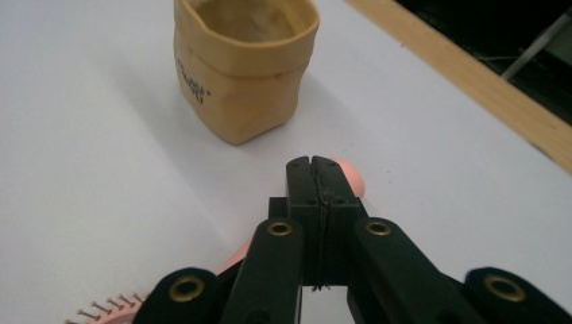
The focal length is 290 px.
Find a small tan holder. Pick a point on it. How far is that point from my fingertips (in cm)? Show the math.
Where the fingertips would meet: pixel (308, 179), depth ≈ 11.2 cm
Small tan holder: pixel (255, 70), depth ≈ 14.0 cm
Forward = object depth − fingertip depth = 14.0 − 11.2 = 2.8 cm
Right of the fingertips ≈ -2.3 cm
Down from the fingertips ≈ -5.0 cm
Distance = √(forward² + right² + down²) = √(2.8² + (-2.3)² + (-5.0)²) = 6.2 cm
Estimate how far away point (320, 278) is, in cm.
7.7
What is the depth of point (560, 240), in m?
0.193
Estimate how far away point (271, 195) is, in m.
0.176
